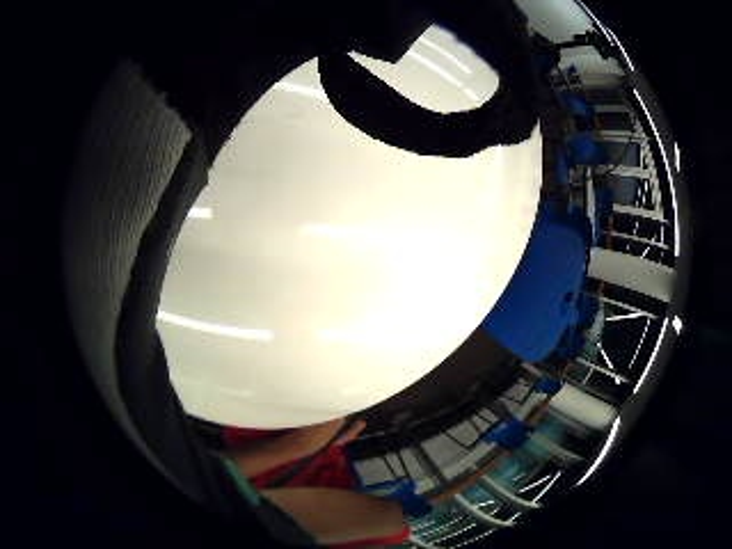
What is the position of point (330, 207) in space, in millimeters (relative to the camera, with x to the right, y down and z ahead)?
(-28, -39, 112)

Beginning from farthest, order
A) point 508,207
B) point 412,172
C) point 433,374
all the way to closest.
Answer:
point 433,374 > point 508,207 > point 412,172

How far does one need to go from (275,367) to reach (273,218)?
12.1 centimetres

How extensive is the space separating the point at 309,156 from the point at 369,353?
17.1 centimetres

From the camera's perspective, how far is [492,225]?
17.7 centimetres

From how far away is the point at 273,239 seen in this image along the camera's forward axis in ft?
0.337

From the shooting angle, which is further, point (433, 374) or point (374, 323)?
point (433, 374)

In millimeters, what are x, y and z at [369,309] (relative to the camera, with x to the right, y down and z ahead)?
(-2, 39, 143)

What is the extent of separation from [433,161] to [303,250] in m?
0.128

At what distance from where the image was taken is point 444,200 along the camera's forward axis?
14.2 cm

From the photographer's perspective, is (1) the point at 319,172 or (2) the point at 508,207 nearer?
(1) the point at 319,172

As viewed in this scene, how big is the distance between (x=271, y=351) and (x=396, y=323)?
0.372 ft

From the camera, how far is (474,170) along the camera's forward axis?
0.146 meters

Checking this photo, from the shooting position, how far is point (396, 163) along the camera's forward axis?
4.71 inches

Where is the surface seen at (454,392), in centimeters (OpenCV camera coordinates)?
(103.7, 162.5, 171.1)

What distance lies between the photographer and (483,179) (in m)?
0.154

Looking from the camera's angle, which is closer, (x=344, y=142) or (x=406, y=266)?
(x=344, y=142)

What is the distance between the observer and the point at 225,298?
0.096 m

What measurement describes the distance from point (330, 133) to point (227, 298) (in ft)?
0.442

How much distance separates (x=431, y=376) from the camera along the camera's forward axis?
1.642 m

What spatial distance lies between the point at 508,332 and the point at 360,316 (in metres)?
0.526

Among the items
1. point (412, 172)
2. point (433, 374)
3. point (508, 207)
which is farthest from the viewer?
point (433, 374)

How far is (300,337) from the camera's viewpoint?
12.6 centimetres
